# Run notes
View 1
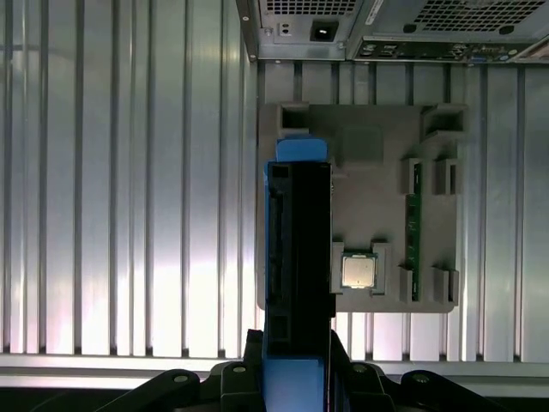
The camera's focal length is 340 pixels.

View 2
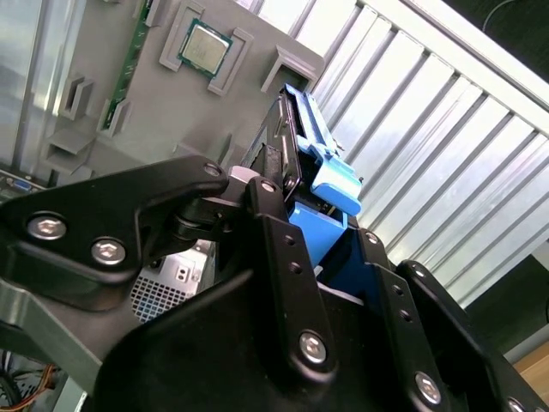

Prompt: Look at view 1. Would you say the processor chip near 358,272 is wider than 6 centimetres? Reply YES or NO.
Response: NO

